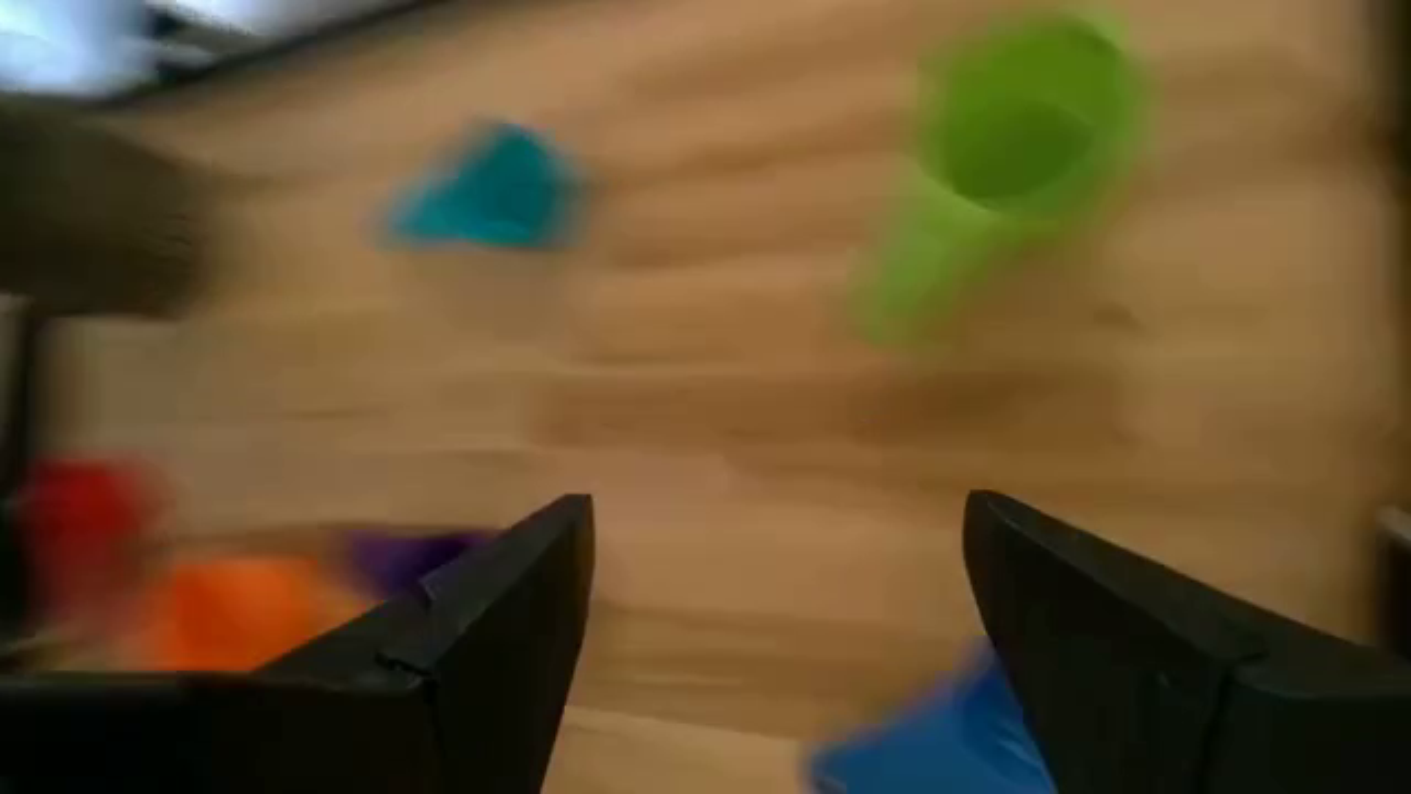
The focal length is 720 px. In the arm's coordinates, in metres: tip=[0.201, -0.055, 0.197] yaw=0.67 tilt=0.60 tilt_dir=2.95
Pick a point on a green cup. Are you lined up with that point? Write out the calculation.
Green cup: pixel (1030, 98)
Going straight down, the gripper lands at: (951, 483)
Error right in the image ≈ 0.036 m
Error up in the image ≈ 0.163 m
Image right, in the arm's axes = (cos(yaw), sin(yaw)) = (cos(0.67), sin(0.67)) = (0.784, 0.621)
Image up, in the arm's axes = (-sin(yaw), cos(yaw)) = (-0.621, 0.784)
Move = error right × image right + error up × image up = 0.036 × (0.784, 0.621) + 0.163 × (-0.621, 0.784) = (-0.073, 0.150) m
New position = tip + move = (0.201, -0.055) + (-0.073, 0.150) = (0.128, 0.095) m
Distance to move = √((-0.073)² + 0.150²) = 0.167 m
Lined up (within 0.02 m)? 0.167 ≥ 0.02, so no
